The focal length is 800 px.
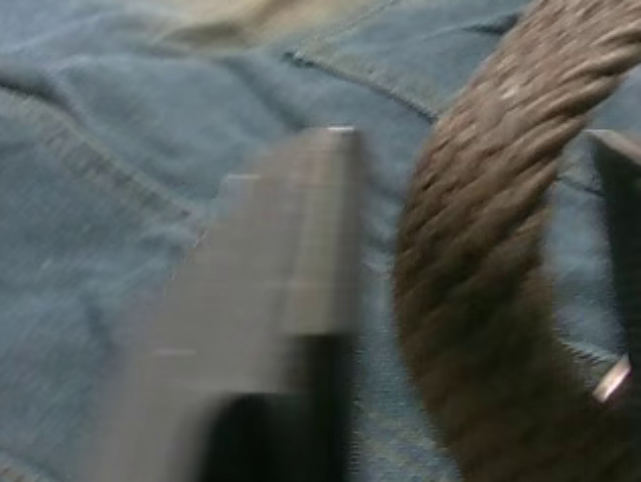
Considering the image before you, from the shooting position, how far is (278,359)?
0.062 metres

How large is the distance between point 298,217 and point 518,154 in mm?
28

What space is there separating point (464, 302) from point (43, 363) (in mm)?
175

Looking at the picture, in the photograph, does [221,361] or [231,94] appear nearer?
[221,361]

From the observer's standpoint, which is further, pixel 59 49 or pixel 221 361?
pixel 59 49

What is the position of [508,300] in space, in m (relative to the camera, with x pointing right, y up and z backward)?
(0.021, -0.006, -0.088)

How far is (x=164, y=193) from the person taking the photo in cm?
27.8

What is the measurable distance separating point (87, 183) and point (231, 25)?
0.385ft

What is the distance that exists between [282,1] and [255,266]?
326 mm

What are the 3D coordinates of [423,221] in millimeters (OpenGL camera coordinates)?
(13, 2, -99)

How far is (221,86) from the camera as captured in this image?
0.324 meters

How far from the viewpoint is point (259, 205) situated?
0.078 meters

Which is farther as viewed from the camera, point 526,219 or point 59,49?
point 59,49

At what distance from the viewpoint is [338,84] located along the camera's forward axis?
31.6 centimetres

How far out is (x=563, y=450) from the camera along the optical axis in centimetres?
9.0

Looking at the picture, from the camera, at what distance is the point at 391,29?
1.128 feet

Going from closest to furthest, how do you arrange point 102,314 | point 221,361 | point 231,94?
point 221,361, point 102,314, point 231,94

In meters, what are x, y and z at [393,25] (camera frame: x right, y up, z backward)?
(0.032, 0.095, -0.347)

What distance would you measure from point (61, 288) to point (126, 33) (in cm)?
15.8

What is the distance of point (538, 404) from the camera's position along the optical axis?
9.0 centimetres

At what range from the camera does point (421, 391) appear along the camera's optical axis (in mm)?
100

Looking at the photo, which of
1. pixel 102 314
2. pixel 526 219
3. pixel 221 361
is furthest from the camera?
pixel 102 314

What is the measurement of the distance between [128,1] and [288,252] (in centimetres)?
37.3
